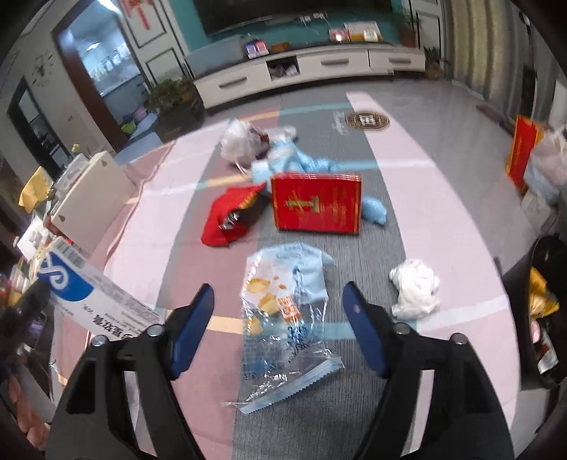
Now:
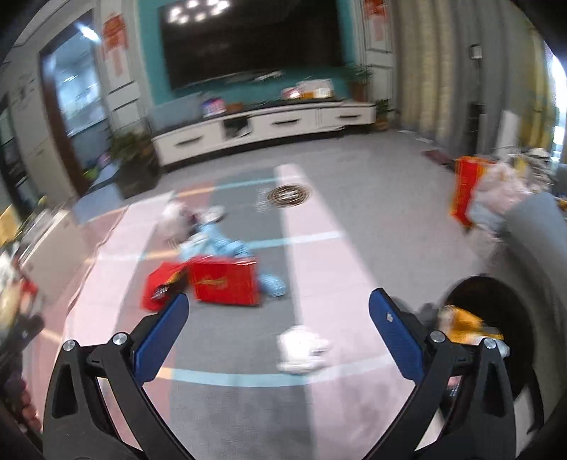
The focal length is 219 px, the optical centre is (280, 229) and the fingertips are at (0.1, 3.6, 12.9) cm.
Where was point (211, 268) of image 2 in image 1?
[301, 186]
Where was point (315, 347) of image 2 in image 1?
[433, 285]
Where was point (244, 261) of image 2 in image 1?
[347, 176]
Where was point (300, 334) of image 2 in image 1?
[420, 267]
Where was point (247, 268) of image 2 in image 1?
[351, 185]
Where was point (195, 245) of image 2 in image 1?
[274, 163]
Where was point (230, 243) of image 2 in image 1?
[318, 161]
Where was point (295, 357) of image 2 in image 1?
[418, 297]
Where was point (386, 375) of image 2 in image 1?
[501, 321]
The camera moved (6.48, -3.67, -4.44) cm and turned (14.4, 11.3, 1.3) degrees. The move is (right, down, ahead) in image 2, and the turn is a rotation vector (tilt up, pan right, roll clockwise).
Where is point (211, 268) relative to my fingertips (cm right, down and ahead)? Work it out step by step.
Match in image 1: (301, 186)
Lens distortion: too large to triangulate
Estimated depth ≈ 25.0 cm
Right of the camera ≈ -8.4 cm
Down from the camera ≈ 4.7 cm
Offset = (right, down, depth) - fingertips = (-8.4, 4.7, 25.0) - (0.1, 3.6, 12.9) = (-8.5, 1.1, 12.1) cm
Would closing now pinch that exact spot? no
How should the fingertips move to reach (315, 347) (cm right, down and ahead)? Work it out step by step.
Match in image 1: (433, 285)
Lens distortion: too large to triangulate
Estimated depth ≈ 19.1 cm
Right of the camera ≈ 3.4 cm
Down from the camera ≈ 11.6 cm
Offset = (right, down, depth) - fingertips = (3.4, 11.6, 19.1) - (0.1, 3.6, 12.9) = (3.3, 8.0, 6.2) cm
Would closing now pinch that exact spot? no
